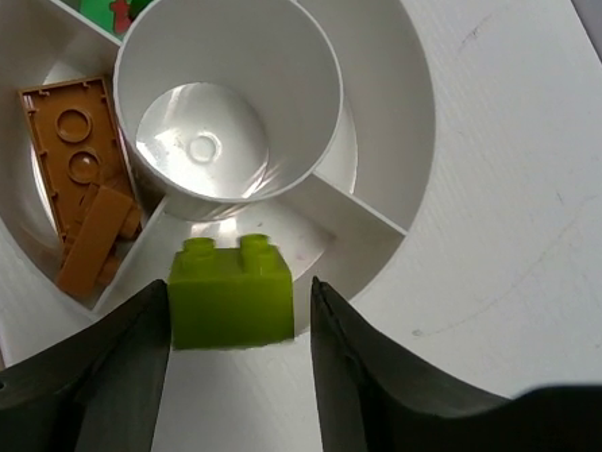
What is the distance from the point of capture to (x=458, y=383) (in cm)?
8.2

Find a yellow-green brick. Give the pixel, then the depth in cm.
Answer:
[231, 297], 13.6 cm

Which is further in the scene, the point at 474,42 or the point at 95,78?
the point at 474,42

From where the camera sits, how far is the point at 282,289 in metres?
0.14

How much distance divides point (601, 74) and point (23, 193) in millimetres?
316

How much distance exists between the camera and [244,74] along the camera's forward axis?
19.6 centimetres

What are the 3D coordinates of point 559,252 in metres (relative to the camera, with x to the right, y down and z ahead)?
(0.146, 0.015, 0.308)

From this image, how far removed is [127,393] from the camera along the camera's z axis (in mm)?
100

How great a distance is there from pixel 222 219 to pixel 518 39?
19.9 cm

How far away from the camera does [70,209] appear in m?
0.20

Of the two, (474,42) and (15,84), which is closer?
(15,84)

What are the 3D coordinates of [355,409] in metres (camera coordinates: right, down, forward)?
(0.008, 0.028, 0.081)

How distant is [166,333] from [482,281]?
8.10 inches

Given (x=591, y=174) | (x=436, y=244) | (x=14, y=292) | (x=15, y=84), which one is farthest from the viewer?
(x=591, y=174)

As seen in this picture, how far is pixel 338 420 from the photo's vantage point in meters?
0.10

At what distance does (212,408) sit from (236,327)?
0.13m

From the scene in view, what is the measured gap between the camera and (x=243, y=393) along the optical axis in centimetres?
25.7

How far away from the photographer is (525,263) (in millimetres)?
302
